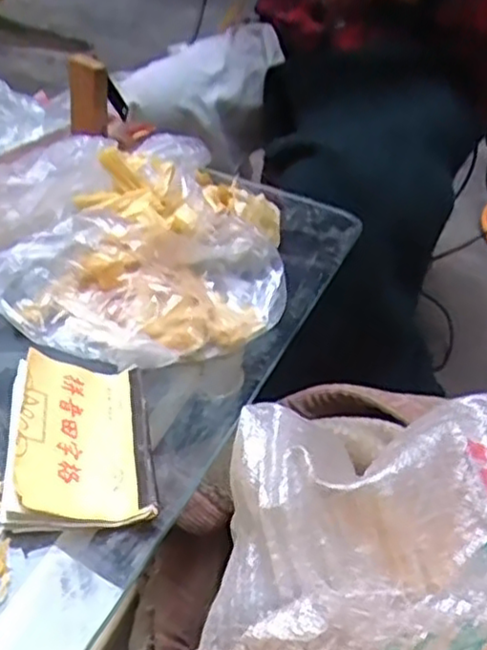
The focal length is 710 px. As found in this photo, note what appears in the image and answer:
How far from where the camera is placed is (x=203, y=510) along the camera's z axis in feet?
2.13

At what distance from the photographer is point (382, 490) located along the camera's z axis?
0.39 meters

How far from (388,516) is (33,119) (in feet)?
2.27

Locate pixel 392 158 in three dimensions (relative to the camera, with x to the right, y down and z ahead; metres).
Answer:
(0.190, -0.210, 0.936)

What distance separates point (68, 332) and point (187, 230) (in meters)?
0.16

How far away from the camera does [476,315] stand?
153.3 cm

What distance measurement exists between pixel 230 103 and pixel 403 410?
62.1 cm

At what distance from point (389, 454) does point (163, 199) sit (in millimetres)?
360

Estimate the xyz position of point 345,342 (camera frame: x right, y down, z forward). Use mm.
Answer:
(133, 23, 934)

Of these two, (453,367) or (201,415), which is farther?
(453,367)

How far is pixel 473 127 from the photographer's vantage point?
3.453 feet

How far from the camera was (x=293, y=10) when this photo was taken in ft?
3.84

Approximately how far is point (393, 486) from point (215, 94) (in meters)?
0.86

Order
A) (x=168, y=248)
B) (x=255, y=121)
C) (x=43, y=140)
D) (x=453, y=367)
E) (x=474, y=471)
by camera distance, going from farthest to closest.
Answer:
(x=453, y=367) > (x=255, y=121) > (x=43, y=140) > (x=168, y=248) > (x=474, y=471)

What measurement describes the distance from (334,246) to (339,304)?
0.16 metres

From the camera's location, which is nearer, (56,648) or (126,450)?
(56,648)

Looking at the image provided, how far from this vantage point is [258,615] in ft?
1.30

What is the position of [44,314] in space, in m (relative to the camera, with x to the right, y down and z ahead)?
(-0.157, -0.008, 0.560)

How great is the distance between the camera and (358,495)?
388 millimetres

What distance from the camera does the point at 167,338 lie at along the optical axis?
0.58 metres

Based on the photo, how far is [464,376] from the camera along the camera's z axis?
53.92 inches

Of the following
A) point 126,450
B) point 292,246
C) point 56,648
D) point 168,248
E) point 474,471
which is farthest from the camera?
point 292,246

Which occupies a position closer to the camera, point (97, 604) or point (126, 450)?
point (97, 604)
